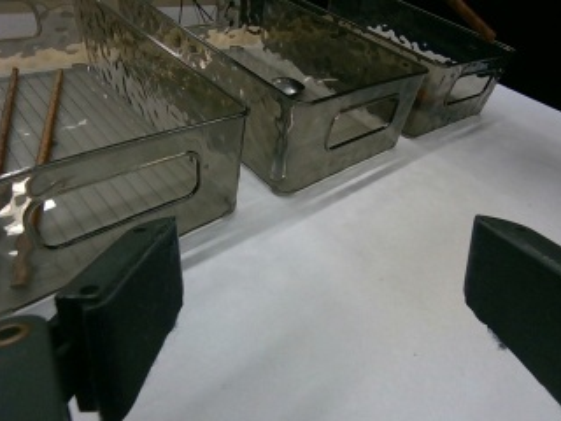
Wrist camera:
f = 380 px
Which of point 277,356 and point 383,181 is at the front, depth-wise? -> point 277,356
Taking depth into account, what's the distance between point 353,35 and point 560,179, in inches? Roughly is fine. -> 10
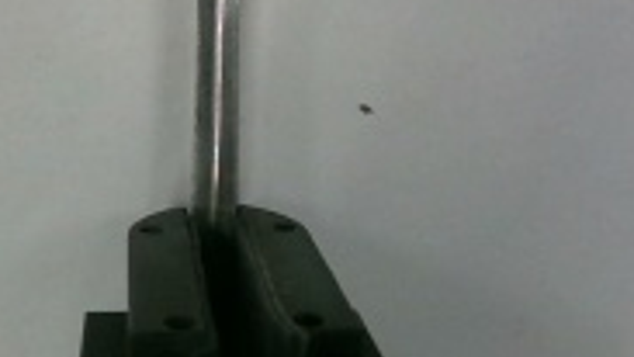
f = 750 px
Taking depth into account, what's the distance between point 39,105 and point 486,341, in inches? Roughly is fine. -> 3
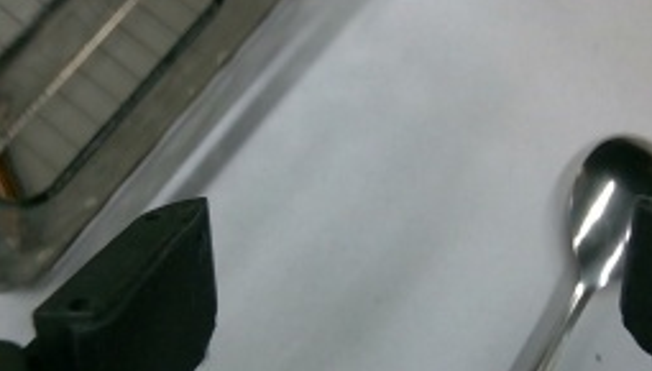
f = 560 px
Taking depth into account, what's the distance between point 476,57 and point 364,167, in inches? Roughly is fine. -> 2
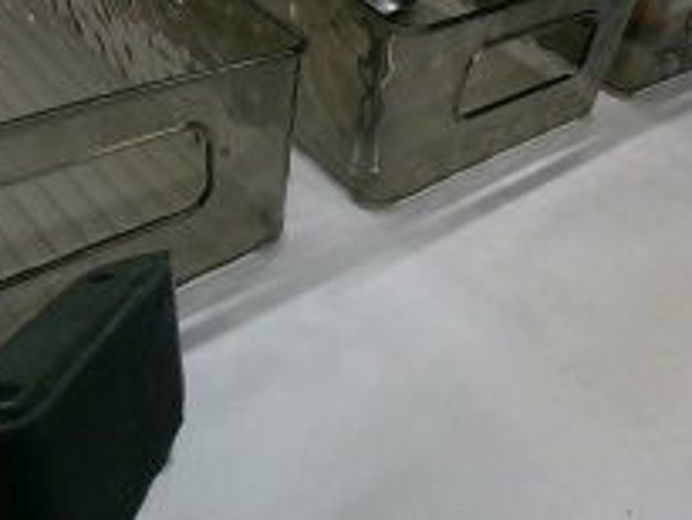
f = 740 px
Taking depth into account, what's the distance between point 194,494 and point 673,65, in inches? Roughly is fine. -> 13
